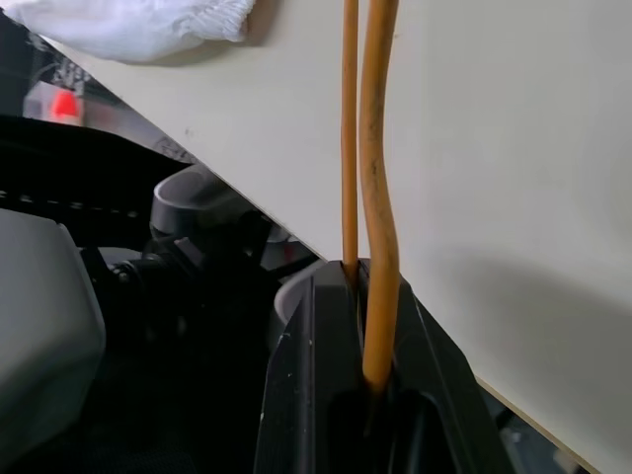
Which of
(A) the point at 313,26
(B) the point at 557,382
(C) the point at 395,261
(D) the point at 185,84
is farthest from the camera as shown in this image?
(D) the point at 185,84

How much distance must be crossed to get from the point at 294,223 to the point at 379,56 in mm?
114

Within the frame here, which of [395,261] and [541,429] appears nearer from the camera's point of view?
[395,261]

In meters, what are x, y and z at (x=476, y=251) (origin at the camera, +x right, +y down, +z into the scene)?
(0.049, 0.004, 0.117)

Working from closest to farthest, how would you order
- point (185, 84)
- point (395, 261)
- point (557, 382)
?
point (395, 261) < point (557, 382) < point (185, 84)

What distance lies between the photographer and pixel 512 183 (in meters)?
0.112

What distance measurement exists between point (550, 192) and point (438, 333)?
64mm

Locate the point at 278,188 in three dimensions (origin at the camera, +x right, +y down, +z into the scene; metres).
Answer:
(-0.015, -0.022, 0.175)

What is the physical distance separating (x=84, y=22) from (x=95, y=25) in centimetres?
2.2

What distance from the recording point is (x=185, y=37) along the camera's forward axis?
0.719 feet

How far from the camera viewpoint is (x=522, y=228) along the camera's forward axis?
110 mm

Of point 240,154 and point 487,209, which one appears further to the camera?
point 240,154

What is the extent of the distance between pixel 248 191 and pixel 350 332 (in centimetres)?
13.3

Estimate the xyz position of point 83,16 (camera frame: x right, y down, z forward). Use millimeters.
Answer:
(-180, -173, 300)

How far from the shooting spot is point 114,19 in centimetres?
26.5

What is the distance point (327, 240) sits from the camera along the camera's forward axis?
15.7 cm

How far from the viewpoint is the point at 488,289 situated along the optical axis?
114mm

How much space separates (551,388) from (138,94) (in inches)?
10.77

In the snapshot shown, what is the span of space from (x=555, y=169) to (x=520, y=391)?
6.3cm

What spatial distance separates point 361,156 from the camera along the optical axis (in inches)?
2.40

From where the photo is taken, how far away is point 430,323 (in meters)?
0.071

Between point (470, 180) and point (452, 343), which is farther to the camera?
point (470, 180)

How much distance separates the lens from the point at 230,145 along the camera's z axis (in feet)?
0.646
